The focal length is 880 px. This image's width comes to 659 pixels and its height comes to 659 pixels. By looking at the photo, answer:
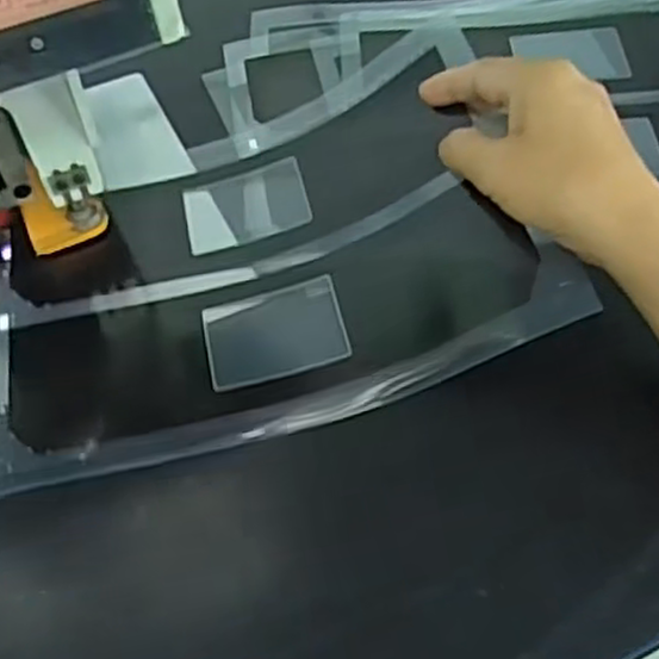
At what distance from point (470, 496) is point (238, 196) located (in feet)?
0.721

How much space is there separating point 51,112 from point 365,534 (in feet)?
0.794

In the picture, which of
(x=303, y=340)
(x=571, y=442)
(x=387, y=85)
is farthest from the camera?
(x=387, y=85)

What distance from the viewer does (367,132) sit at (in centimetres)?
48.5

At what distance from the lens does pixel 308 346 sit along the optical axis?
42.4 centimetres

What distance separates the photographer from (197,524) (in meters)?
0.384

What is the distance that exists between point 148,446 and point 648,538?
222 mm

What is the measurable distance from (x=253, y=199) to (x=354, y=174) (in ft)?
0.196

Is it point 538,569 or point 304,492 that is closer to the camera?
point 538,569

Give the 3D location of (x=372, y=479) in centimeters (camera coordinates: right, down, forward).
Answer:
(1.9, 6.7, 38.7)

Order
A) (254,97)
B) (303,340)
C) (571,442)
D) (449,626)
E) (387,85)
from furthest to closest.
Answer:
(254,97), (387,85), (303,340), (571,442), (449,626)

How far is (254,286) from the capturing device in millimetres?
454

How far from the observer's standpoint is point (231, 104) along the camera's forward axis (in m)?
0.545

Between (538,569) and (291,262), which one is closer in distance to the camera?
(538,569)

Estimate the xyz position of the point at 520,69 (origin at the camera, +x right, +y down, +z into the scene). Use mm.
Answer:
(87, -118, 400)

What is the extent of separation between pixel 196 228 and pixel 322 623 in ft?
0.755

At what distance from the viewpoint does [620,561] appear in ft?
1.155

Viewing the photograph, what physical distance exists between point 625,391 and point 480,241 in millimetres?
96

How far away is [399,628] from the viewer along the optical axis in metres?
0.345

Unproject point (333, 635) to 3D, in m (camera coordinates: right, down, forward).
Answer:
(0.001, 0.123, 0.349)

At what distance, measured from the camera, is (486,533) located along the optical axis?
1.194 feet

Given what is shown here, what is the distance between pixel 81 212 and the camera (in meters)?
0.478

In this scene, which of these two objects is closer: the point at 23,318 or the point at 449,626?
the point at 449,626
